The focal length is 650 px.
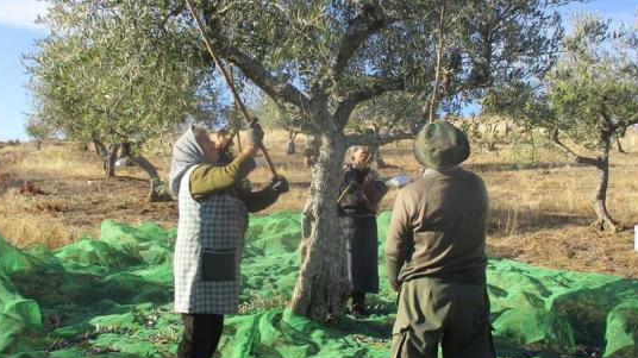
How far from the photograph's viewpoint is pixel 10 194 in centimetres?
1894

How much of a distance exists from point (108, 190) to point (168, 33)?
655 inches

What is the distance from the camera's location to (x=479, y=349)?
11.7 feet

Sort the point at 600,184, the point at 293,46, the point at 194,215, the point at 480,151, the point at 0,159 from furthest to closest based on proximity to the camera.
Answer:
the point at 0,159 → the point at 600,184 → the point at 480,151 → the point at 293,46 → the point at 194,215

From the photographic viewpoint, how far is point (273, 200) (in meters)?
4.51

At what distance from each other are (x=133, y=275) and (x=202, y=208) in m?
4.26

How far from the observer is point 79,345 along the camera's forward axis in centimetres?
564

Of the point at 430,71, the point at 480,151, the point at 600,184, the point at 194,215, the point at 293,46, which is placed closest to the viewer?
the point at 194,215

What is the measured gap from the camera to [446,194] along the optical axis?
3464 millimetres

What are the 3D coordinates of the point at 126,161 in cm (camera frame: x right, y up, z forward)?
(-965, 90, 3259)

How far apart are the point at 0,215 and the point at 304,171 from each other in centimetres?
1824

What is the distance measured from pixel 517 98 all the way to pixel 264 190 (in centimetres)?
339

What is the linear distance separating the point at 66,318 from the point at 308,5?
4063 millimetres

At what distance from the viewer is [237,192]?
4.34m

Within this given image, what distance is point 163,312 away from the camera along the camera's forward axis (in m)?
6.66

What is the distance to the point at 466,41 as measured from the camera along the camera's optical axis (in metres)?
6.03

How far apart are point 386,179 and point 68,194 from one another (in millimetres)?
11696

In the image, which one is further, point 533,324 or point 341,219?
point 341,219

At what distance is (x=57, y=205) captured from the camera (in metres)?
16.7

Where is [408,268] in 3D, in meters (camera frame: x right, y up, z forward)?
(0.49, -0.49, 3.59)

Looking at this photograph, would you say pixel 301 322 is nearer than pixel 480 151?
Yes

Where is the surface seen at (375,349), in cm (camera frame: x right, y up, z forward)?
(48, -145, 559)

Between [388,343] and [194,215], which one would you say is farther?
[388,343]
